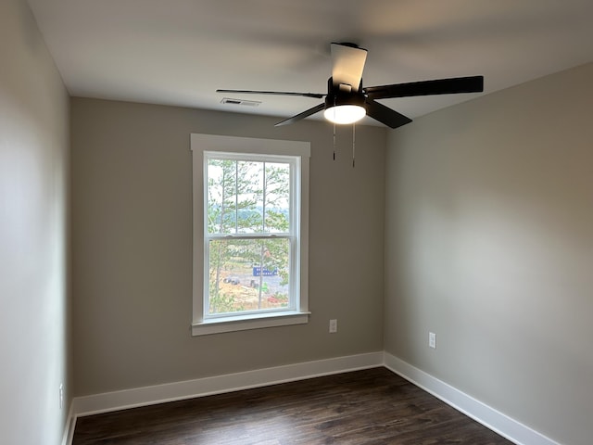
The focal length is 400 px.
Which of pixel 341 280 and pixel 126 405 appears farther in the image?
pixel 341 280

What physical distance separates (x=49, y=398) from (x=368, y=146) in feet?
10.4

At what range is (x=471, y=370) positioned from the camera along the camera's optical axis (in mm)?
3012

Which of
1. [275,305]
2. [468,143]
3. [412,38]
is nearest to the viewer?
[412,38]

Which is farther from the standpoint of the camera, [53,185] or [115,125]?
[115,125]

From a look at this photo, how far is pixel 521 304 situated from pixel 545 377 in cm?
46

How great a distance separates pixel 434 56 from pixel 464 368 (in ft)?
7.50

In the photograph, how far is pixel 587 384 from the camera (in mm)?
2256

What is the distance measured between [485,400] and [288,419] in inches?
56.7

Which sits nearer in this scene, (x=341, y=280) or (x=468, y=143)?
(x=468, y=143)

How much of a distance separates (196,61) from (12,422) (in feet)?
6.13

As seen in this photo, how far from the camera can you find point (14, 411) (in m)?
1.43

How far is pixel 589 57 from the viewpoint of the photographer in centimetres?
217

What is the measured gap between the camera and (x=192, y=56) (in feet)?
7.12

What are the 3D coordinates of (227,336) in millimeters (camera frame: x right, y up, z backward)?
(-589, -969, -3406)

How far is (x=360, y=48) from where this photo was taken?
6.58 ft

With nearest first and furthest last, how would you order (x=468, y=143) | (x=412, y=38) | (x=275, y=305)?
(x=412, y=38) < (x=468, y=143) < (x=275, y=305)

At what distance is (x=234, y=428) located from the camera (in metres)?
2.81

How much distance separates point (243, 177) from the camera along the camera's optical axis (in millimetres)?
3500

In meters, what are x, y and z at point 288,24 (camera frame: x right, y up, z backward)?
(-0.04, 0.89, -1.79)

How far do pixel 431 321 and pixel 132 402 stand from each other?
2.51 metres

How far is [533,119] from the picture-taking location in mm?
2543

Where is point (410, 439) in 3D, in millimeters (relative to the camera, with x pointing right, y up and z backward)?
(771, -1464, -2689)
